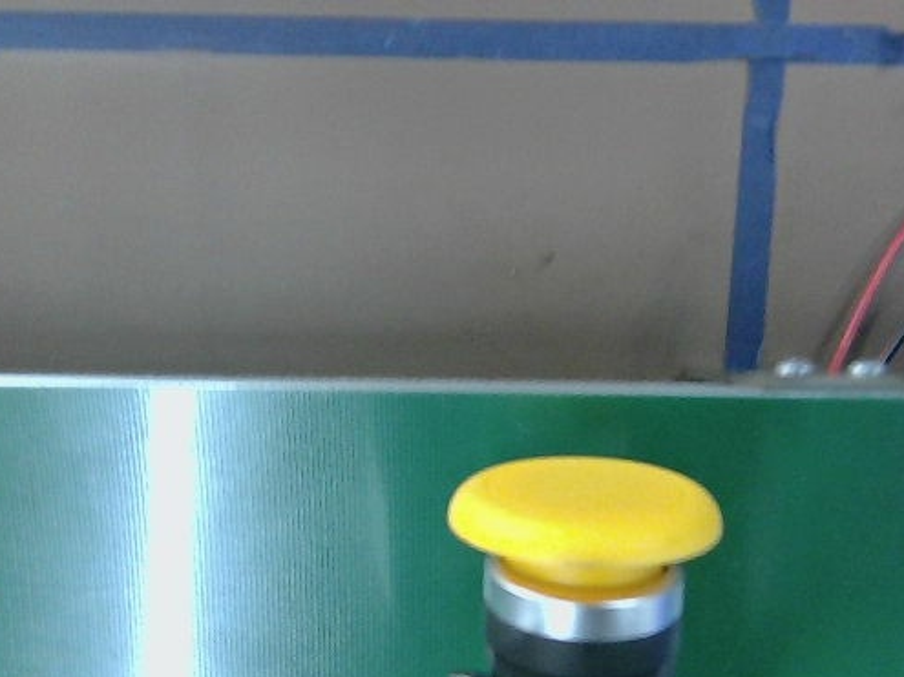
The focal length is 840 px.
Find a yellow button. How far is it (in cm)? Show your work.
Pixel: (583, 528)
Opposite edges: (452, 528), (720, 528)
Apparent span = 720 - 452 = 268 px
Real span: about 4.3 cm
Distance = focal length * real span / apparent span = 840 * 4.3 / 268 = 13.5 cm
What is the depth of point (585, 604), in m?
0.126
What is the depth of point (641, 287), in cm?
23.3
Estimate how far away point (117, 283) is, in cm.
23.9
